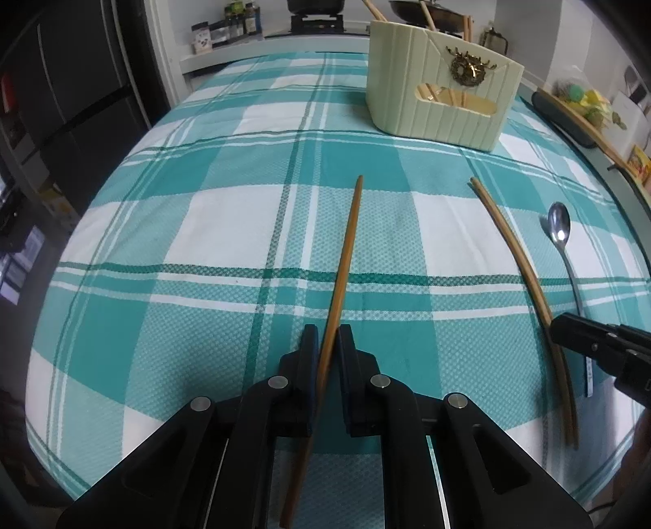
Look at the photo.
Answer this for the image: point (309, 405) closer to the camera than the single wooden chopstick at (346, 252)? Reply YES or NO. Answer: YES
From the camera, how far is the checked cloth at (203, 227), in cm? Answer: 16.5 cm
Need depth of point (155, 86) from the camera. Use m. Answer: 0.459 m
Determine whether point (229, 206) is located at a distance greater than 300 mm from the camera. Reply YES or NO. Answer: NO
